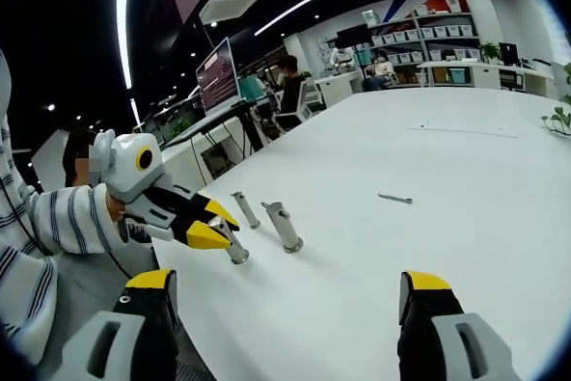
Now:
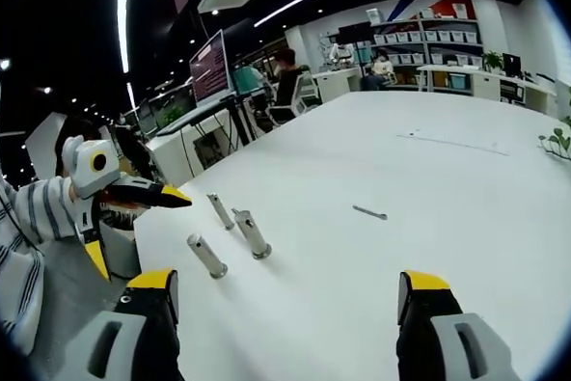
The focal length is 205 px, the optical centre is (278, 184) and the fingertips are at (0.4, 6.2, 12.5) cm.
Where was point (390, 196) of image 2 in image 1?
[410, 182]
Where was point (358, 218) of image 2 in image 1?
[383, 205]
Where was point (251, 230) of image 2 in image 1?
[284, 221]
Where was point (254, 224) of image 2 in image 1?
[287, 214]
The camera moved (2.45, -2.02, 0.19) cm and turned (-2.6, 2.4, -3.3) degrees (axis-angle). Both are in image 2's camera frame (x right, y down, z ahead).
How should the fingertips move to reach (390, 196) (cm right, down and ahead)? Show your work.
Same point in image 1: (410, 182)
Lens distortion: large, but it mostly cancels out here
Corrected for the turn = (410, 182) rotated by (2.6, -2.4, 3.3) degrees = (398, 180)
Parallax in y = 180 − 196 = -16 px
Pixels from centre = 180 − 184 = -4 px
Depth = (focal length × move down − pixels from centre × move ahead) / parallax = (205 × (-2.02) − (-4) × 0.19) / (-16) = (-414.1 − (-0.76)) / (-16) = -413.34 / (-16) = 25.8 cm
Right of the camera ≈ 15.8 cm
Down from the camera ≈ 1.7 cm
From the fingertips = (right, down, depth) − fingertips = (15.8, 1.7, 25.8) − (0.4, 6.2, 12.5) = (15.4, -4.5, 13.3) cm
Would closing now pinch that exact spot? no
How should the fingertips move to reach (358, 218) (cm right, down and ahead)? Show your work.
Same point in image 1: (383, 205)
Lens distortion: small
Corrected for the turn = (383, 205) rotated by (2.6, -2.4, 3.3) degrees = (371, 201)
Parallax in y = 201 − 218 = -17 px
Pixels from centre = 201 − 184 = 17 px
Depth = (focal length × move down − pixels from centre × move ahead) / parallax = (205 × (-2.02) − 17 × 0.19) / (-17) = (-414.1 − 3.23) / (-17) = -417.33 / (-17) = 24.5 cm
Right of the camera ≈ 10.2 cm
Down from the camera ≈ 4.5 cm
From the fingertips = (right, down, depth) − fingertips = (10.2, 4.5, 24.5) − (0.4, 6.2, 12.5) = (9.8, -1.7, 12.0) cm
Would closing now pinch that exact spot? no
